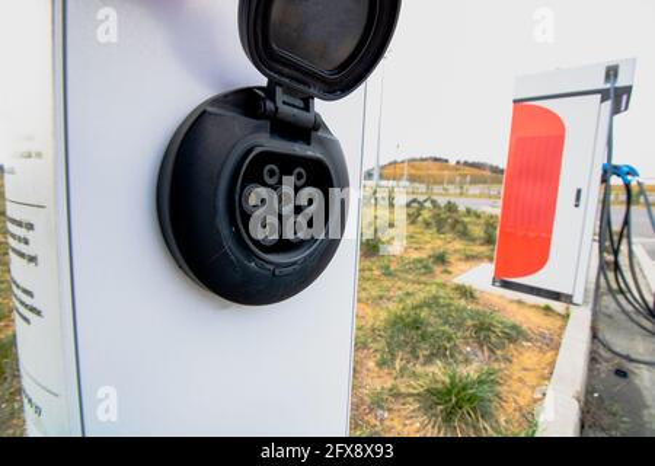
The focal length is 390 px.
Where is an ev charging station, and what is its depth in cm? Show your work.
Location: (558, 176)
Edge pixels: (532, 293), (581, 69)
Size in the image = √((581 − 532)² + (293 − 69)²) = 229 px
True size ≈ 195.0 cm
Distance = focal length × true size ÷ size in the image = 390 × 195.0 ÷ 229 = 332.1 cm
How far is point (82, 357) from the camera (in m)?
0.88
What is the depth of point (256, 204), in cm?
99.6
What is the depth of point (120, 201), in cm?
88.4
